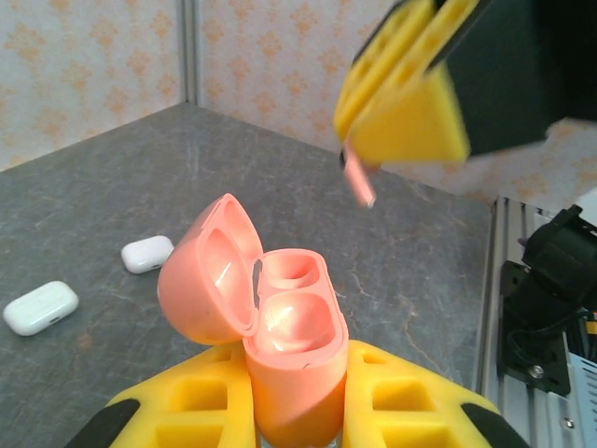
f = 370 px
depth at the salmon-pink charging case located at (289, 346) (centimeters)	7.2
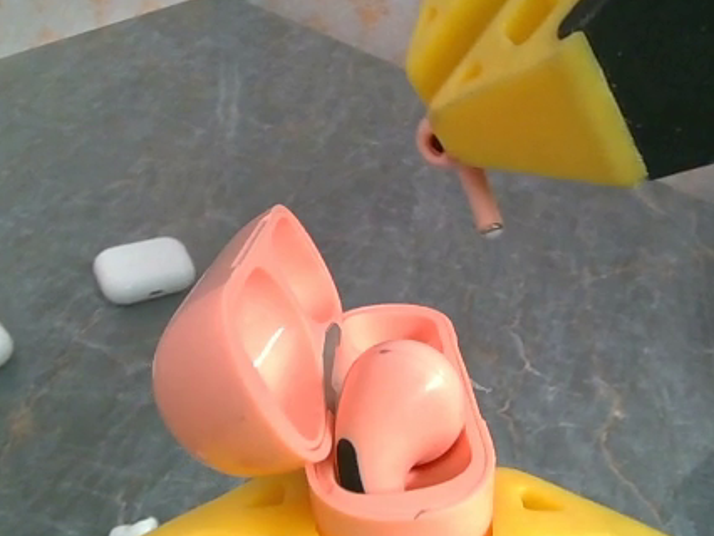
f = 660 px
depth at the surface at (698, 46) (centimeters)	10.0
